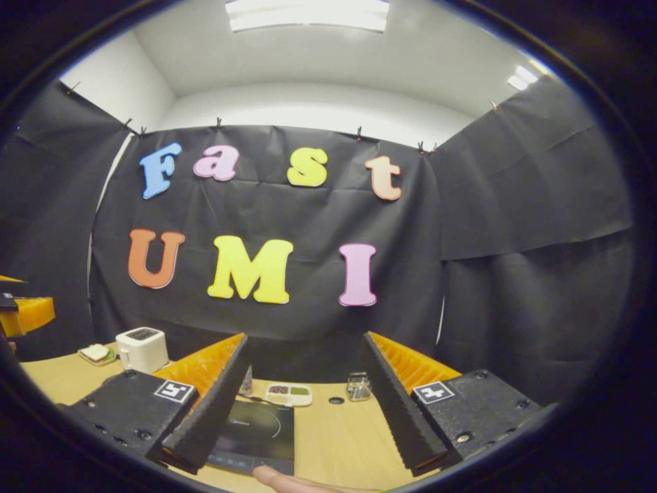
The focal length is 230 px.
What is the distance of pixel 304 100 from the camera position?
1.580 m

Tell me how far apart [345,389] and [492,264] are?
77.1 cm

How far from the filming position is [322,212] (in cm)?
101.2

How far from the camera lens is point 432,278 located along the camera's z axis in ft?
3.162

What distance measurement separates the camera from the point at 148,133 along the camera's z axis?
0.909 meters

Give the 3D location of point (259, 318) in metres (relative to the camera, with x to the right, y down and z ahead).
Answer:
(-0.284, 0.342, 0.832)

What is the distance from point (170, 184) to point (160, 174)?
4.86 inches

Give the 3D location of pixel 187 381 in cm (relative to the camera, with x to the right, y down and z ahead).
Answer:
(-6.6, 7.4, 6.9)

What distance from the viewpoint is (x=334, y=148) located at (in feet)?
3.737

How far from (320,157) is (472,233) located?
875mm

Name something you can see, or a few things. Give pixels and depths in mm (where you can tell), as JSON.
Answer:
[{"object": "toaster", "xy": [142, 347], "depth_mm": 449}, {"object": "cooktop", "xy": [259, 431]}, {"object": "small condiment tray", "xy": [289, 393], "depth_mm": 586}]

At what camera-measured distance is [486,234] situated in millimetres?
727

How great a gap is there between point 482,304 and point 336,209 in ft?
2.647

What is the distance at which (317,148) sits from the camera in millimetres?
1120

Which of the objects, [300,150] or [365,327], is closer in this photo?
[365,327]

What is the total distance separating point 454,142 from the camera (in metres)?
0.967

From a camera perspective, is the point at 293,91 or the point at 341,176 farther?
the point at 293,91
